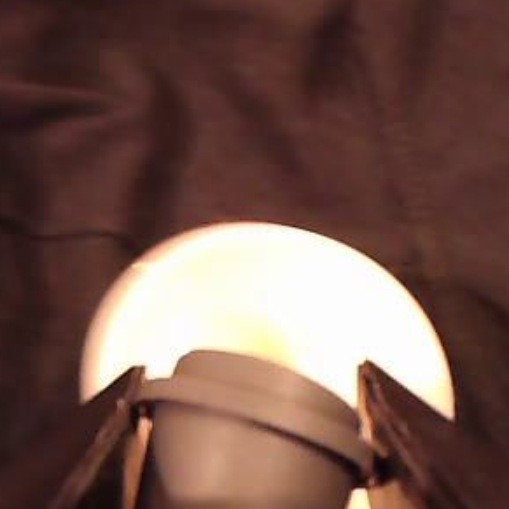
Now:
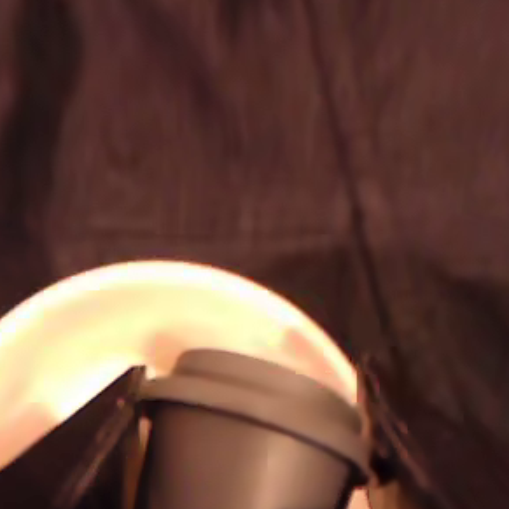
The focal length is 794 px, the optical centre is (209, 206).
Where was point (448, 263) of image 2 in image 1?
[493, 295]
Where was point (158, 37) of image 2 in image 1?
[253, 117]
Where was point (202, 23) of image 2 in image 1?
[287, 108]
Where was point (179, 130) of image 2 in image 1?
[269, 185]
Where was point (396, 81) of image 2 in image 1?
[441, 154]
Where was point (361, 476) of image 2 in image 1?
on the gripper
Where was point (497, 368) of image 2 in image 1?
out of view
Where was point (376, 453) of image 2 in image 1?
on the gripper
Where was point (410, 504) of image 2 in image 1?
on the gripper
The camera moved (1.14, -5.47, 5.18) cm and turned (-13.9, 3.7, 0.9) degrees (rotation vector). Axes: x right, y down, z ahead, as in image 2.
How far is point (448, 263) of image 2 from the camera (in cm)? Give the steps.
In image 1: (493, 295)
Lens distortion: small
Corrected for the turn = (493, 295) rotated by (13.9, -3.7, -0.9) degrees = (437, 97)
Disparity in y = 97 - 263 = -166 px
Pixels from centre = 97 - 206 = -109 px
Depth = (focal length * move down - pixels from centre * move ahead) / disparity = (794 * (-5.47) - (-109) * 5.18) / (-166) = (-4343.18 - (-564.62)) / (-166) = -3778.56 / (-166) = 22.8 cm
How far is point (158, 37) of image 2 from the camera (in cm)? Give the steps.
In image 1: (253, 117)
Lens distortion: small
Corrected for the turn = (253, 117) rotated by (13.9, -3.7, -0.9) degrees = (199, -88)
Disparity in y = -88 - 37 = -125 px
Pixels from centre = -88 - 206 = -294 px
Depth = (focal length * move down - pixels from centre * move ahead) / disparity = (794 * (-5.47) - (-294) * 5.18) / (-125) = (-4343.18 - (-1522.92)) / (-125) = -2820.26 / (-125) = 22.6 cm
